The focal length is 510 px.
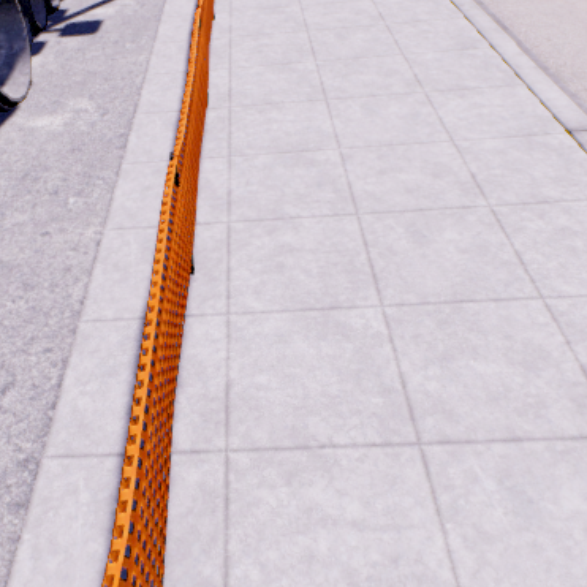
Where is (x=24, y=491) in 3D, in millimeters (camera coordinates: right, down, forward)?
(-1821, 1336, 3115)

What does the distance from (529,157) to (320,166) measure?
2176 mm

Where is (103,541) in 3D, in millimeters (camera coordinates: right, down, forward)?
(-1133, 1479, 2774)

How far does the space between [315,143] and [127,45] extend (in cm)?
495

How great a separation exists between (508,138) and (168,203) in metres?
4.38

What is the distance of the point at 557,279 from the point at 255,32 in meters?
6.59

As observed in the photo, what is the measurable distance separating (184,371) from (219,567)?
1443mm

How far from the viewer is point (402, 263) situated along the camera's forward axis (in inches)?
181

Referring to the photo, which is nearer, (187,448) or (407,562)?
(407,562)

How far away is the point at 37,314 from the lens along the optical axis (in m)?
4.30

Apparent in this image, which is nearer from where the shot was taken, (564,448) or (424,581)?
(424,581)

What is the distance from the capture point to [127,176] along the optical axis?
18.5 feet

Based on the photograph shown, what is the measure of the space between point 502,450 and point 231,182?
12.1 feet

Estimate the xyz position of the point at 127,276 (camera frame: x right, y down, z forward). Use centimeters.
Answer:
(-152, -15, 446)

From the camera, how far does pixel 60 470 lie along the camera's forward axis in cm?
308

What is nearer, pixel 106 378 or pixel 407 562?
pixel 407 562

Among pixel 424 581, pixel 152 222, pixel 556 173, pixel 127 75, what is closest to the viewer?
pixel 424 581

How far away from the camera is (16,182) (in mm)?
5841

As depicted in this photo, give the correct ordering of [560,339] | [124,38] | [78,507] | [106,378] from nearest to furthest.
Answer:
1. [78,507]
2. [106,378]
3. [560,339]
4. [124,38]

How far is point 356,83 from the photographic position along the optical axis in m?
7.26

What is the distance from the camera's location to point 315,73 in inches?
296

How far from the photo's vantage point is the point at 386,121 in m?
6.48

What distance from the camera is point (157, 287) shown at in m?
2.75
